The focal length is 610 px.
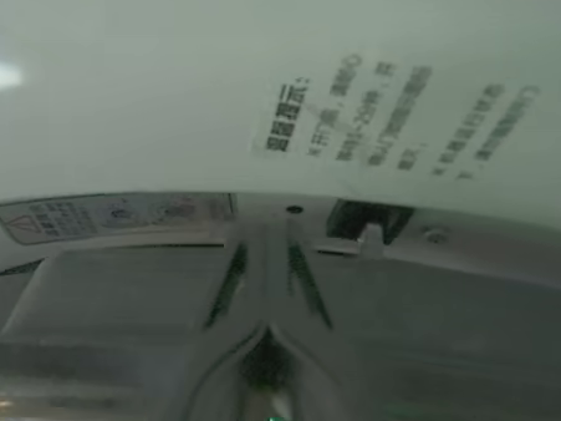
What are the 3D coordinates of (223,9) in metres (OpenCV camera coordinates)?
(-0.010, -0.032, 0.098)

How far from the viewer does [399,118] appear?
114mm

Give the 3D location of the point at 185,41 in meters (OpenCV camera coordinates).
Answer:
(-0.016, -0.029, 0.103)

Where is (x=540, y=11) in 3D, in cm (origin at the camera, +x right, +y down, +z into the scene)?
(4.2, -3.2, 10.1)

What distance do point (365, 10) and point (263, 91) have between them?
23mm

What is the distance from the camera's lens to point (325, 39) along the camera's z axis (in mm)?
104

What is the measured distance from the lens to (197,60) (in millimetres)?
106

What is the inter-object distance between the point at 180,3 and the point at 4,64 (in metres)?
0.035

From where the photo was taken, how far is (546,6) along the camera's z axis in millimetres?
100

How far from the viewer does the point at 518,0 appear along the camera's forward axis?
3.92 inches

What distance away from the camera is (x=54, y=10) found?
9.7cm

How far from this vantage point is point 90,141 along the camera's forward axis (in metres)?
0.121

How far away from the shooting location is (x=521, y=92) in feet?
0.367

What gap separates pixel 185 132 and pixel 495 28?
5.9 cm

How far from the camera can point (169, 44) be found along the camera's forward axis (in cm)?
10.3
